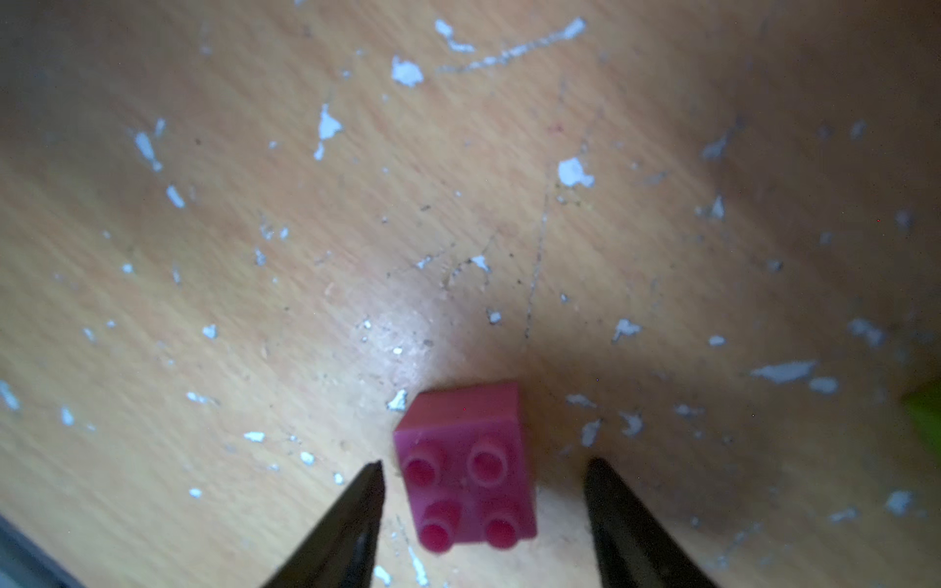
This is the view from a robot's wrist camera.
**the depth at the pink square lego brick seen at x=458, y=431?
A) 78 mm
B) 17 mm
C) 8 mm
D) 37 mm**
A

**Which way in the onboard image, up or down, gets the tool pointing at the pink square lego brick?
A) up
B) down**
A

**How far sideways must you move the gripper to be aligned with the pink square lego brick?**
left 4 mm

